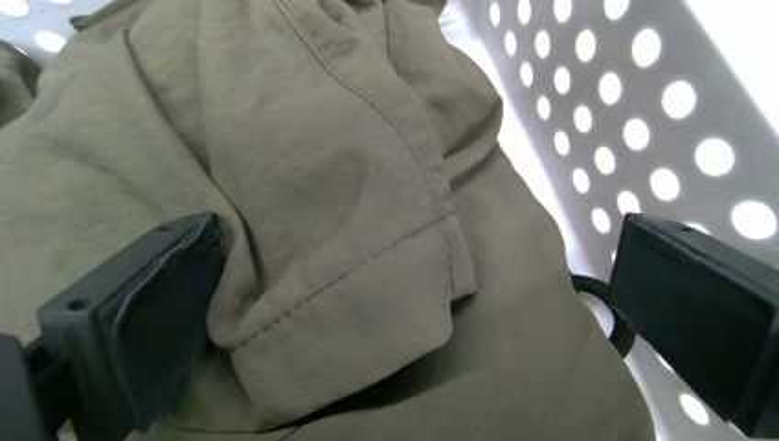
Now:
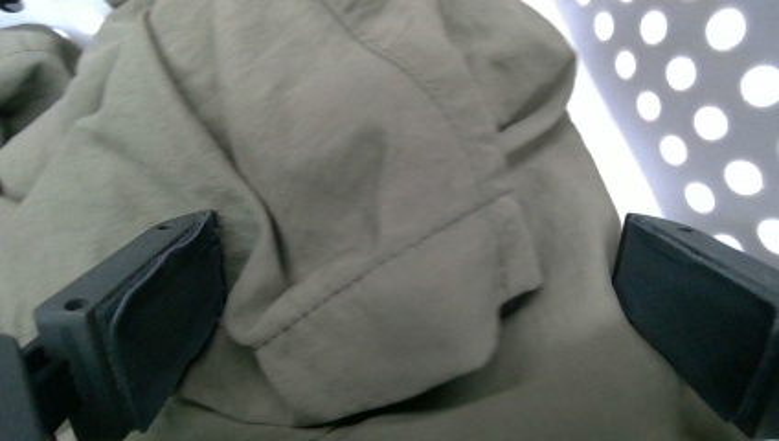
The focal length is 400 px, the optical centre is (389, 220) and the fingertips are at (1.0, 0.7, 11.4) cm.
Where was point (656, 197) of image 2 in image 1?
[568, 220]
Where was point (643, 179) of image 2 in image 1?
[558, 203]
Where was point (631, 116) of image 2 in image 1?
[548, 150]
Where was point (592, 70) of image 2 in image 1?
[516, 111]
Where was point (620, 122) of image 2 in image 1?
[540, 154]
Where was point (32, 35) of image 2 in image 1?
out of view
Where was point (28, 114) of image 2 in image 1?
out of view
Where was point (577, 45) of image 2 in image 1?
[504, 89]
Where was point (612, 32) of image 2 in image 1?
[532, 80]
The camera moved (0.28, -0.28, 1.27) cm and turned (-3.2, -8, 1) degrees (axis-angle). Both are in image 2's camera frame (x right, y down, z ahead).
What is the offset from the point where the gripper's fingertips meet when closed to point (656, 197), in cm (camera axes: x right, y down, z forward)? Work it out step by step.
Match in image 1: (568, 220)
Lens distortion: small, but the shift is too small to rely on once the turn is undone
Depth by eye ≈ 12.4 cm
Right of the camera = (x − centre x) × depth / focal length = (656 − 389) × 12.4 / 400 = 8.3 cm
Down from the camera = (y − centre y) × depth / focal length = (197 − 220) × 12.4 / 400 = -0.7 cm
Offset = (right, down, depth) − fingertips = (8.3, -0.7, 12.4) − (1.0, 0.7, 11.4) = (7.3, -1.4, 1.0) cm
Would the fingertips close on that exact spot? no
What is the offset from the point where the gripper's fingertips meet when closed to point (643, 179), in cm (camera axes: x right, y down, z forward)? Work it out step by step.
Match in image 1: (558, 203)
Lens distortion: small, but the shift is too small to rely on once the turn is undone
Depth by eye ≈ 12.7 cm
Right of the camera = (x − centre x) × depth / focal length = (643 − 389) × 12.7 / 400 = 8.1 cm
Down from the camera = (y − centre y) × depth / focal length = (179 − 220) × 12.7 / 400 = -1.3 cm
Offset = (right, down, depth) − fingertips = (8.1, -1.3, 12.7) − (1.0, 0.7, 11.4) = (7.1, -2.0, 1.3) cm
Would the fingertips close on that exact spot? no
